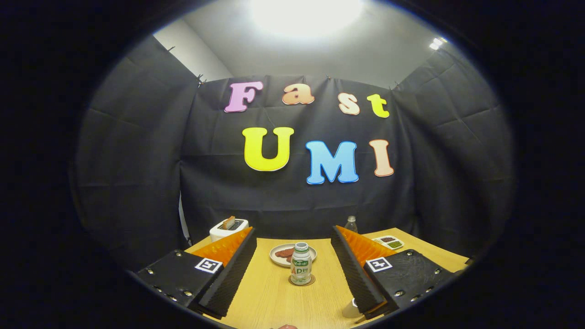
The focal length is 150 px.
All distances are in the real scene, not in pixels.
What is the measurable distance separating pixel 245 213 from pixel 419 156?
1.265 m

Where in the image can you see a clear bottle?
(351, 223)

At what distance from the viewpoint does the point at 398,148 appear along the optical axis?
0.907 metres

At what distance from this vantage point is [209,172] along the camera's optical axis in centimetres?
80.7

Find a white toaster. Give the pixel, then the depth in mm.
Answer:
(229,226), 547 mm

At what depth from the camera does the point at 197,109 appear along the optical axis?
0.840m

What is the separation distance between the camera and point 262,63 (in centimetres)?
162.1

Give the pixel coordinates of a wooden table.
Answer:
(273, 292)

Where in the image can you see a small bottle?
(301, 264)

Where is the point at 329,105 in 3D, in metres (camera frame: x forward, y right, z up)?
(0.913, 0.223, 0.482)

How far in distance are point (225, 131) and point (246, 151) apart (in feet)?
0.720

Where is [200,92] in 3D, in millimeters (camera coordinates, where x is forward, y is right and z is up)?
(855, -789, 696)

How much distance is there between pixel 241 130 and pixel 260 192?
457 mm

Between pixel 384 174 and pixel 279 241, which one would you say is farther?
pixel 384 174

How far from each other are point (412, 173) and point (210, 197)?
1.411 meters

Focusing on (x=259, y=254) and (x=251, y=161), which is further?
(x=251, y=161)

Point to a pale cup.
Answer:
(351, 310)

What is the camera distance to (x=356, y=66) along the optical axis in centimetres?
151.6

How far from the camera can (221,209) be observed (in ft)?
2.591

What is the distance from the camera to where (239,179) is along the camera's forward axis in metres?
0.820

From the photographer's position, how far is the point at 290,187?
834 millimetres

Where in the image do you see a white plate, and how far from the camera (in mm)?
[281, 262], 476 mm
